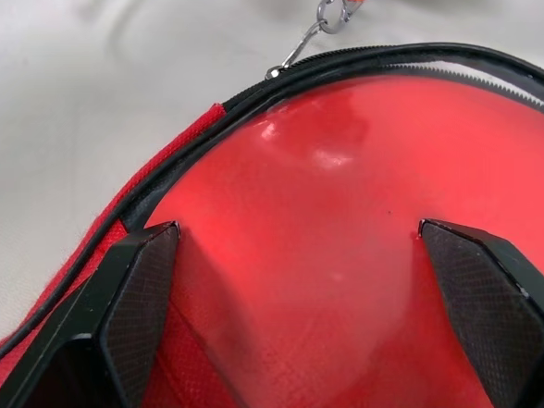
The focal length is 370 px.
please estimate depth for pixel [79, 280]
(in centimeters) 9.6 centimeters
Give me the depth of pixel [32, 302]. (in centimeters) 9.9 centimeters
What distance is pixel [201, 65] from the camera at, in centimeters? 14.4 centimeters
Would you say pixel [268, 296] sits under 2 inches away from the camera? No
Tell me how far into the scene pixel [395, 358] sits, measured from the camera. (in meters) 0.090 meters
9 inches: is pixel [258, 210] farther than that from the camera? No
